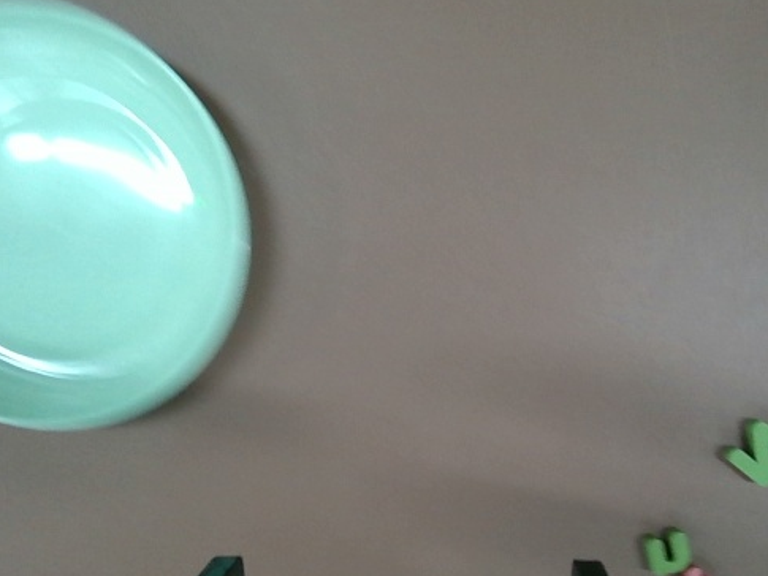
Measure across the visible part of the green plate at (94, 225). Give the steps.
Real size ~ 19.4 cm
Edges: (91, 15), (91, 426)
Size in pixels = 426 - 15 = 411 px
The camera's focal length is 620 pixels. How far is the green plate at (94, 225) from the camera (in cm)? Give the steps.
Distance from the camera = focal length * real size / size in pixels = 620 * 19.4 / 411 = 29.3 cm
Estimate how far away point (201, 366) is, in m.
0.313
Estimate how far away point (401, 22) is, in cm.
31.2
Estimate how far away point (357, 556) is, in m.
0.356
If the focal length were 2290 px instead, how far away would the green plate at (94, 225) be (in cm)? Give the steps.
Distance from the camera = focal length * real size / size in pixels = 2290 * 19.4 / 411 = 108.1 cm
